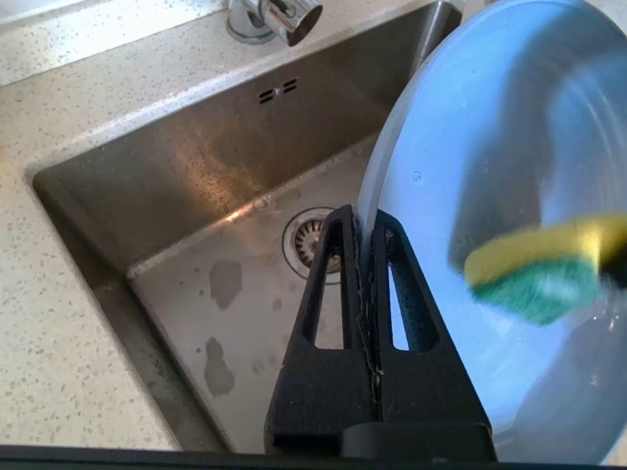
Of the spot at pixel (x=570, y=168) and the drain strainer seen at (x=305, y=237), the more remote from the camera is the drain strainer seen at (x=305, y=237).
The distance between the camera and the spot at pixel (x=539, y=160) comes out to 20.7 cm.
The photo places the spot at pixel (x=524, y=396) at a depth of 20.0 cm.
